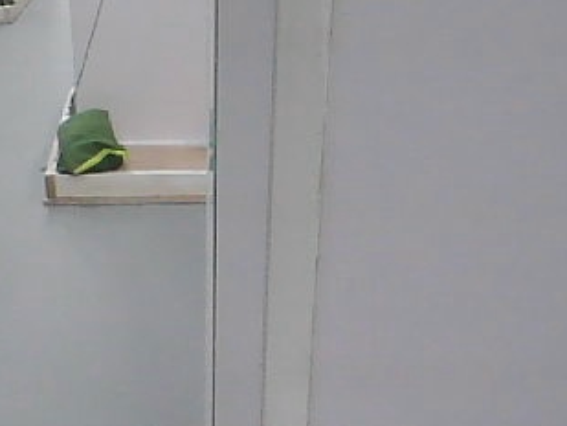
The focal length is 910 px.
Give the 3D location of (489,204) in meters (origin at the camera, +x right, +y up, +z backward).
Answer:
(0.121, 0.005, -0.546)

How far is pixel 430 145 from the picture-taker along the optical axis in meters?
0.523

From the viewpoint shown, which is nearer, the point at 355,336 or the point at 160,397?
the point at 355,336

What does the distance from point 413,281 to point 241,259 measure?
0.109m

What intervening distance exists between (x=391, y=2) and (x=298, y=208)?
0.400 feet

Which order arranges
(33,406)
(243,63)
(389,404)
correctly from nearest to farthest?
(243,63) → (389,404) → (33,406)

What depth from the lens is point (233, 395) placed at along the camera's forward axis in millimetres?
555

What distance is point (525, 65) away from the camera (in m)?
0.517

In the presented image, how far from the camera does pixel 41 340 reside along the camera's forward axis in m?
2.006

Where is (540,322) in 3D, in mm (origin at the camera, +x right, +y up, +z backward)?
(164, -70, -585)

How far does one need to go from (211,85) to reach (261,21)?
4.5cm

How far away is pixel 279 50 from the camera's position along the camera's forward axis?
0.480 metres

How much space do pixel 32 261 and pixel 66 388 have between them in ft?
2.137

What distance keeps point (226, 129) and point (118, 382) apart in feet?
4.777

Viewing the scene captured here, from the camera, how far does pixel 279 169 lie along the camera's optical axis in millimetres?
507

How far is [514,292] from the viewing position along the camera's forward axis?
1.876 feet

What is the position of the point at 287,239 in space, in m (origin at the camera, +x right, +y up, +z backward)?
(0.002, -0.015, -0.524)

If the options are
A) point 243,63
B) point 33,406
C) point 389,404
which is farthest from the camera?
point 33,406

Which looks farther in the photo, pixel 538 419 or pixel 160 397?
pixel 160 397

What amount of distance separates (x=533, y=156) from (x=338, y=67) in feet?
0.439

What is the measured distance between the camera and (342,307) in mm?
550

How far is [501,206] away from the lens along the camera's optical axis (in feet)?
1.799

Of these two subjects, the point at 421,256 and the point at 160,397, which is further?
the point at 160,397
